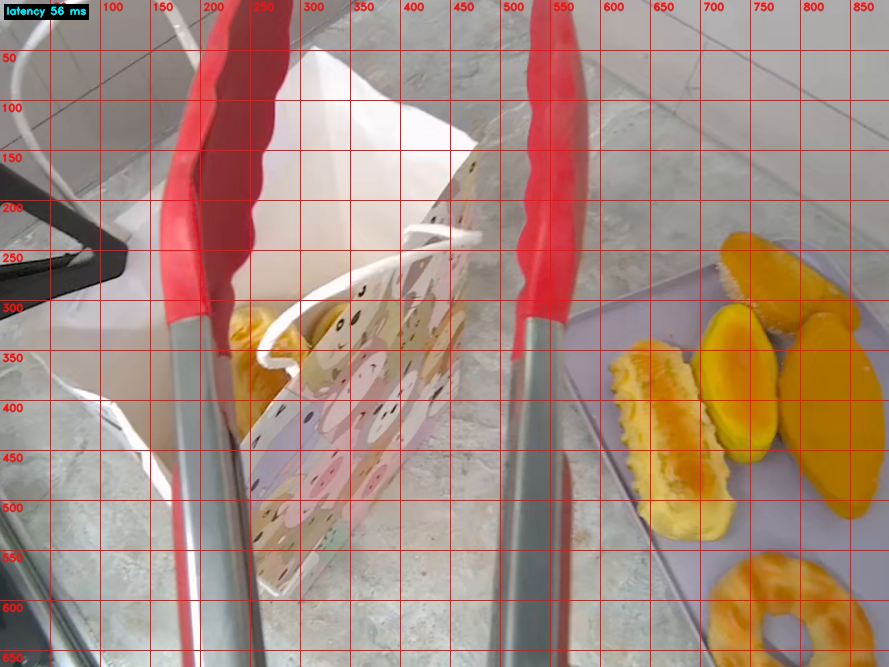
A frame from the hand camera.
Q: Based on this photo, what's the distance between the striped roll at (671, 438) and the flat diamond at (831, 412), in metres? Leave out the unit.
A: 0.119
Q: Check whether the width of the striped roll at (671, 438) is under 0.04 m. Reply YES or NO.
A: NO.
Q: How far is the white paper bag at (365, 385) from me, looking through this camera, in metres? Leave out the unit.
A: 0.322
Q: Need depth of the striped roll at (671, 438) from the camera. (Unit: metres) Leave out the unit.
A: 0.463
